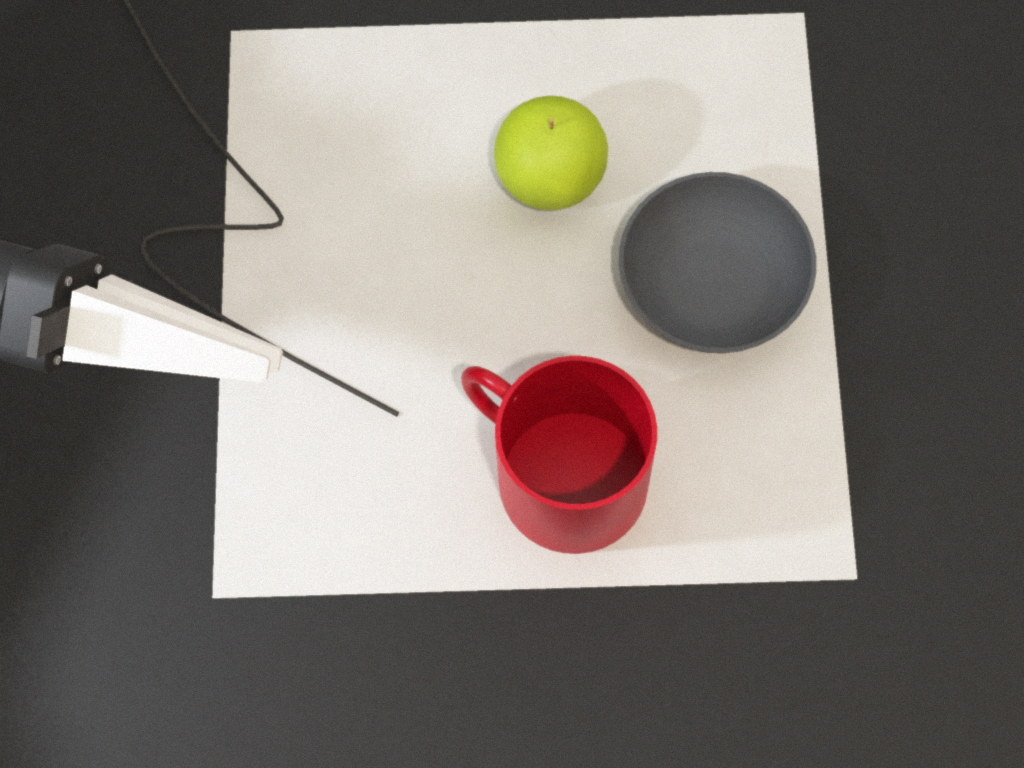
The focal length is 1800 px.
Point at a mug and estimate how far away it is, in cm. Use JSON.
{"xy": [569, 449], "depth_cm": 109.0}
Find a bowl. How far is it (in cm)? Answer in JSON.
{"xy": [717, 262], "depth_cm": 113.1}
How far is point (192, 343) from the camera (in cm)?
86.2
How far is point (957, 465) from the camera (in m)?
1.087
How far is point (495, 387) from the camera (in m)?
1.021
